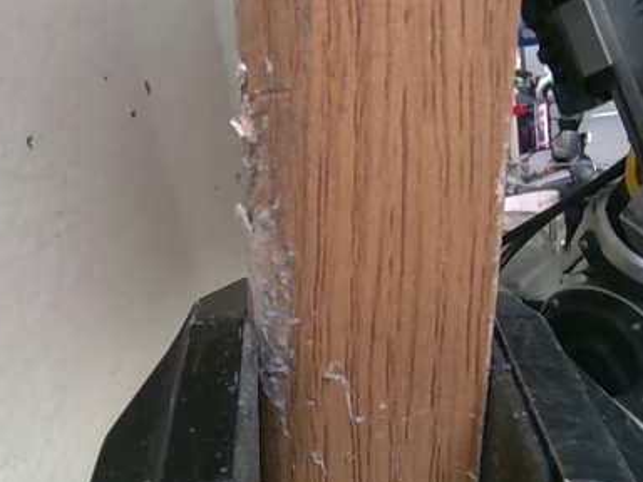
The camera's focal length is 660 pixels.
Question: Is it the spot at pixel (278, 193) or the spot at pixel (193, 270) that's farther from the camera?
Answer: the spot at pixel (193, 270)

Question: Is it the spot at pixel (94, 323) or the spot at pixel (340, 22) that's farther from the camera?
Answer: the spot at pixel (94, 323)

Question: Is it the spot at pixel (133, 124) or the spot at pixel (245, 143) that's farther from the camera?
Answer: the spot at pixel (133, 124)

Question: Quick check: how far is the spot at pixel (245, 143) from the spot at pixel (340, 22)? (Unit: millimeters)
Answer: approximately 16mm

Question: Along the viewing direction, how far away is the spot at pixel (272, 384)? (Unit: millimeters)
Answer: approximately 74mm

